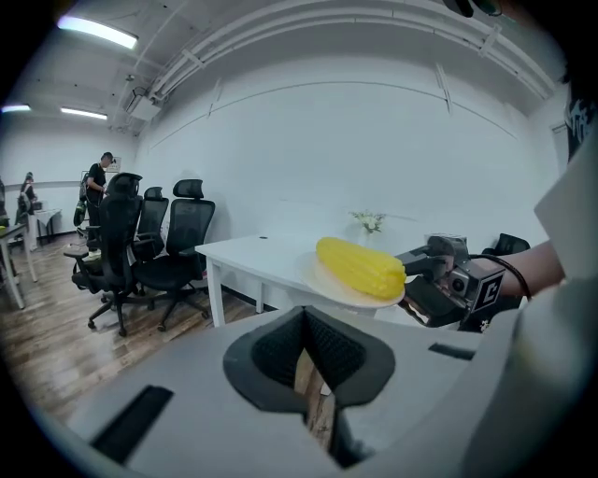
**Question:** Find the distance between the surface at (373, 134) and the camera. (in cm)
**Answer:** It's 83.0 cm away.

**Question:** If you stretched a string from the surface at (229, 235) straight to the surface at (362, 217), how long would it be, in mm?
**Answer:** It's about 1268 mm.

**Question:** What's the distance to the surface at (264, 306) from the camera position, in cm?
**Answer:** Close to 135.9 cm.

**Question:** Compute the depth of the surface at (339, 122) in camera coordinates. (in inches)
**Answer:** The camera is 35.1 in from the surface at (339, 122).

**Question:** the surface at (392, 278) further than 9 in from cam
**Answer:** No

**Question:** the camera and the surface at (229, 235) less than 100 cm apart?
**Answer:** No

